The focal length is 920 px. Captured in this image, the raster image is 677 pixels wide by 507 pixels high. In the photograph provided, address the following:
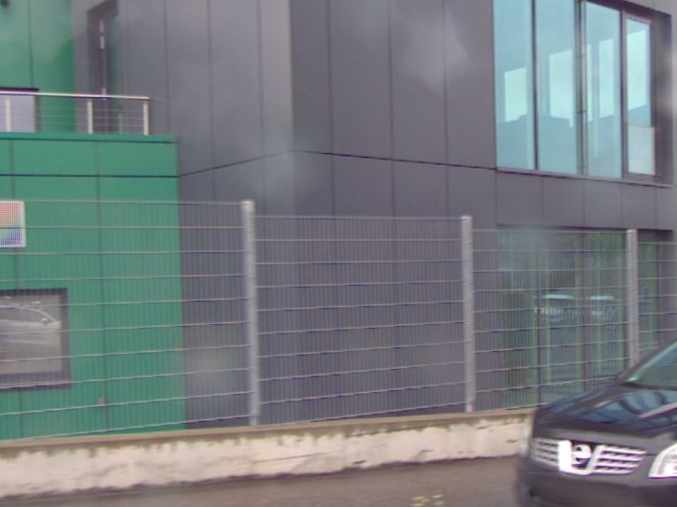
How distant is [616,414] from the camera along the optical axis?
5.31 metres

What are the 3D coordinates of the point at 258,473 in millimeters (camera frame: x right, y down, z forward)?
(-711, 1875, 8004)

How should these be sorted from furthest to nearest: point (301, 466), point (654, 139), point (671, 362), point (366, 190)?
point (654, 139), point (366, 190), point (301, 466), point (671, 362)

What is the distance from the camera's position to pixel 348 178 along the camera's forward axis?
1286cm

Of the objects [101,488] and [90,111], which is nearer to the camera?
[101,488]

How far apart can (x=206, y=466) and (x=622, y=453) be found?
3774 millimetres

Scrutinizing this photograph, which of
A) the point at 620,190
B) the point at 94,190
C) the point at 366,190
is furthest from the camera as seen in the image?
the point at 620,190

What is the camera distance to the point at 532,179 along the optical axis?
15455 millimetres

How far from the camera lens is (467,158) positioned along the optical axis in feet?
47.9

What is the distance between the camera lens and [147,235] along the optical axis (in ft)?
46.6

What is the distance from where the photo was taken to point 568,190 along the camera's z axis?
1647 cm

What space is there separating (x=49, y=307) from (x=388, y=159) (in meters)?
5.59

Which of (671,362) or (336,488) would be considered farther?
(336,488)

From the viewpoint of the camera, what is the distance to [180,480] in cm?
757

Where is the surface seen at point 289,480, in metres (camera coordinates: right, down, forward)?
(-0.45, 1.96, 8.12)

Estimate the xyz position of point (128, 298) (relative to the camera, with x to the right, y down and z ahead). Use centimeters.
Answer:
(-325, 66, 1404)

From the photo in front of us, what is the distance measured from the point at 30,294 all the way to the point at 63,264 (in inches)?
27.6

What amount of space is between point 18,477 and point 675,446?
4.73 m

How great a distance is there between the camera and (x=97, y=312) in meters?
13.9

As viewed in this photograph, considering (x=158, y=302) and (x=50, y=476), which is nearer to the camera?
(x=50, y=476)

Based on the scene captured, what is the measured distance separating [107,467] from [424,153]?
7.98 m

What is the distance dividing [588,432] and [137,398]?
32.0 feet

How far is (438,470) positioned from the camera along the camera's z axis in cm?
893
